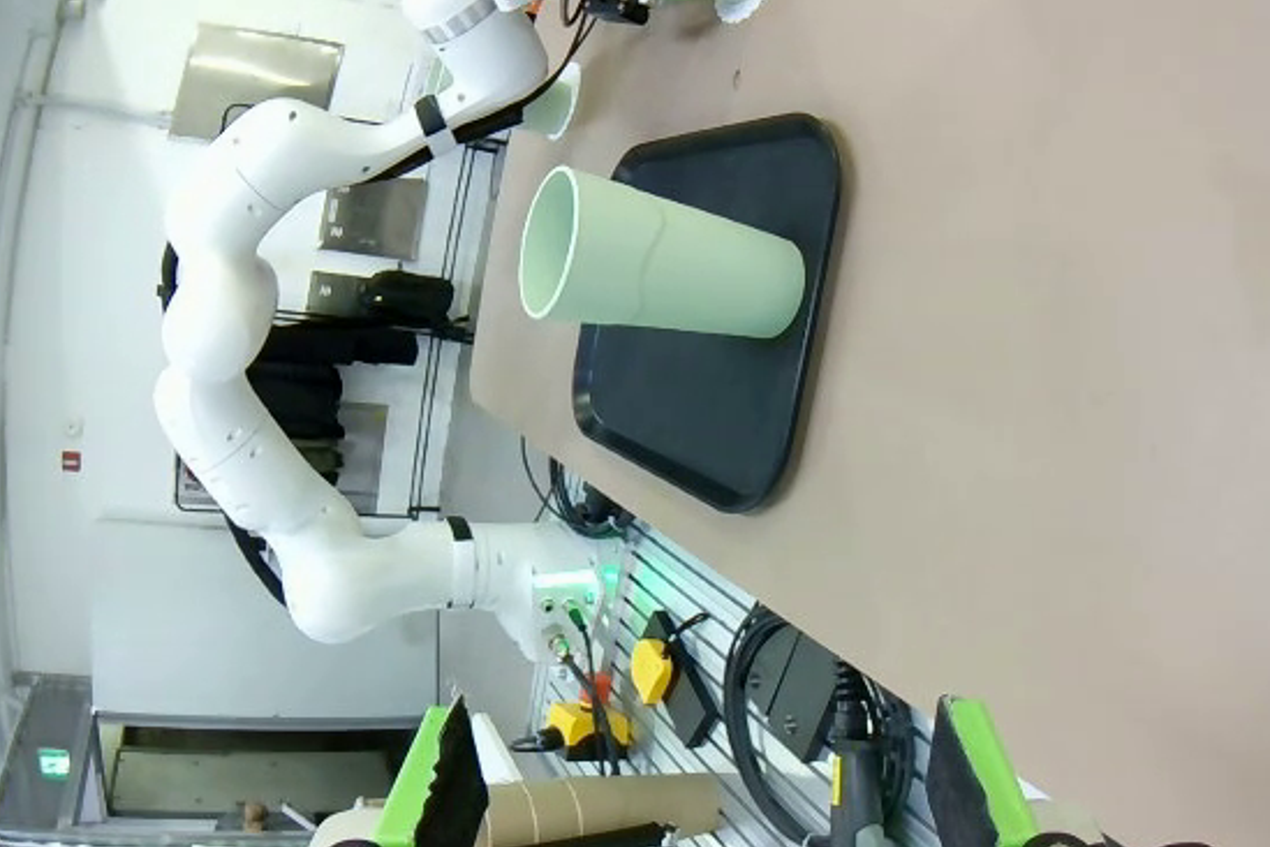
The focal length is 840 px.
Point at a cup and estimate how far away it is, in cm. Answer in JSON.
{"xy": [616, 253], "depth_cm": 43.1}
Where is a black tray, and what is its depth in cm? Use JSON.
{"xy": [692, 406], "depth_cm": 61.9}
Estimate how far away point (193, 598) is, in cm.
401.5
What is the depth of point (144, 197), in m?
3.314
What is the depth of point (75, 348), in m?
3.349
